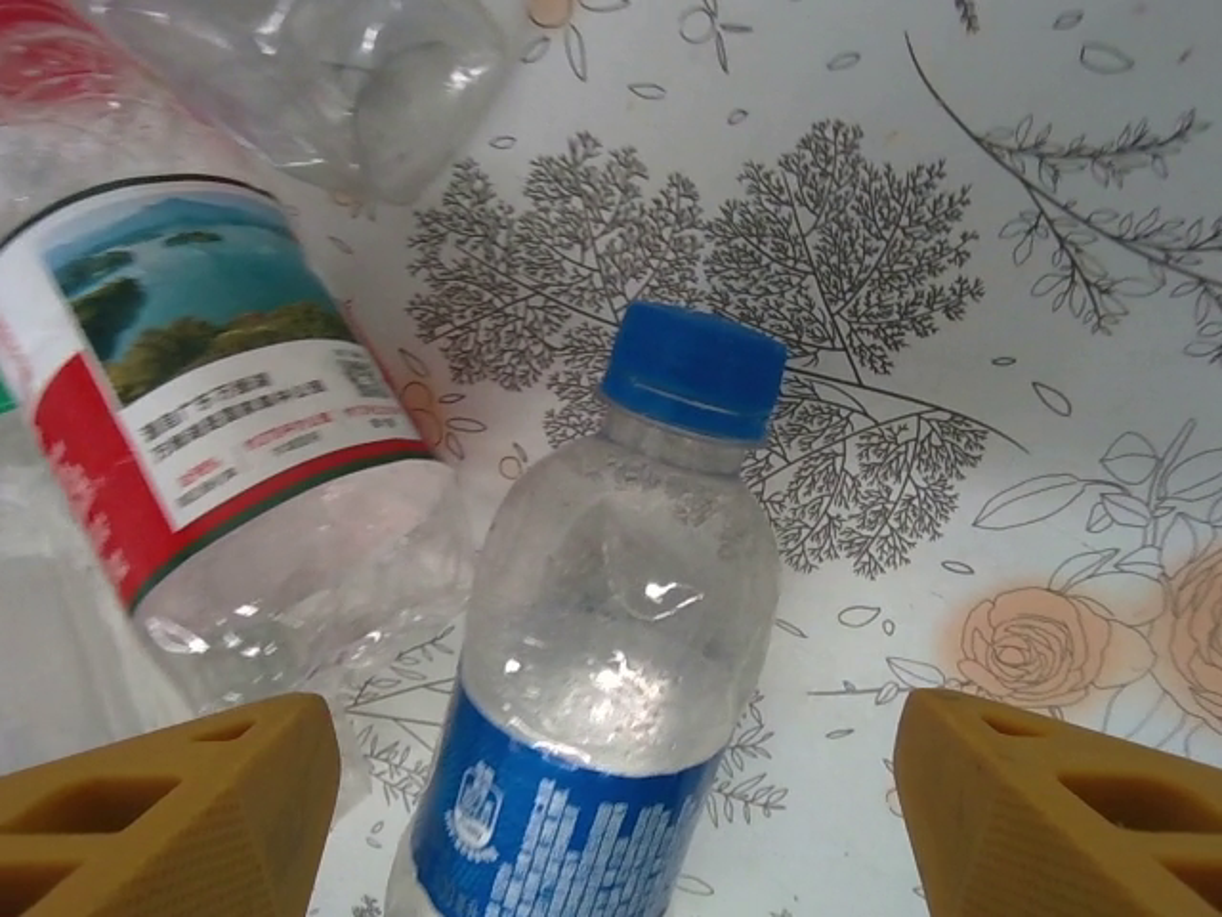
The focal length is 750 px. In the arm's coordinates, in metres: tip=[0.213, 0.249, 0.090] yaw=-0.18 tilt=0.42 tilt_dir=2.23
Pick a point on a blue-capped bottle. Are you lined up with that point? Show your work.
Blue-capped bottle: pixel (611, 633)
Going straight down, the gripper lands at: (671, 644)
Error right in the picture ≈ -0.010 m
Error up in the picture ≈ 0.000 m
Picture right, in the arm's axes = (cos(yaw), sin(yaw)) = (cos(-0.18), sin(-0.18)) = (0.984, -0.179)
Picture up, in the arm's axes = (-sin(yaw), cos(yaw)) = (0.179, 0.984)
Move = error right × picture right + error up × picture up = -0.010 × (0.984, -0.179) + 0.000 × (0.179, 0.984) = (-0.010, 0.002) m
Target = tip + move = (0.213, 0.249) + (-0.010, 0.002) = (0.203, 0.251) m
Length of the move = √((-0.010)² + 0.002²) = 0.010 m
Lined up (within 0.02 m)? 0.010 < 0.02, so yes
